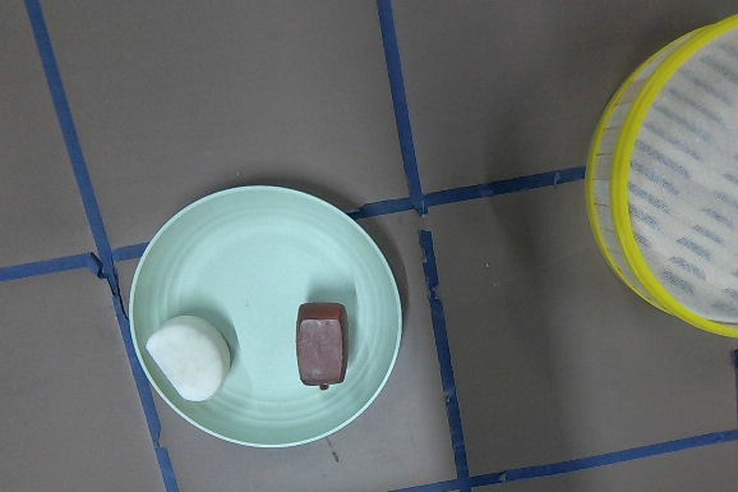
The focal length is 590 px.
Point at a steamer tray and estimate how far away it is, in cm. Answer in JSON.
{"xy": [715, 192], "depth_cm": 41.7}
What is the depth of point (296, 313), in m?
0.455
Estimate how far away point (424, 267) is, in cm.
45.5
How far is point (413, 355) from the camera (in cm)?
47.0
